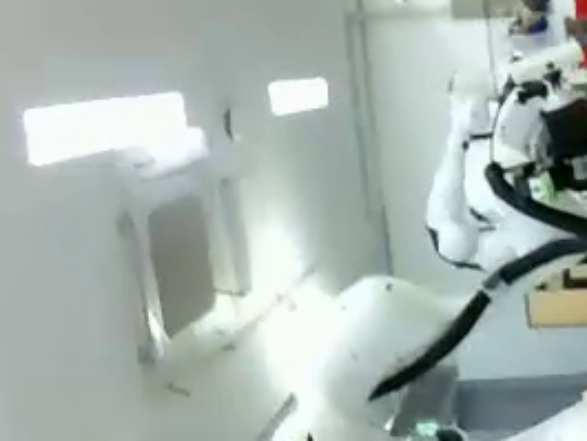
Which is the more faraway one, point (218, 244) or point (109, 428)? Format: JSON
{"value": "point (218, 244)"}

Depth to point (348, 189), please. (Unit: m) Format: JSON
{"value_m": 5.59}

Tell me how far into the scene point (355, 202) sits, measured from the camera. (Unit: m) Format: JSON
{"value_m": 5.63}

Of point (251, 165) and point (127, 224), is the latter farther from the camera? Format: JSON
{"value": false}

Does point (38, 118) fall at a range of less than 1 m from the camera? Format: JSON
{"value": false}

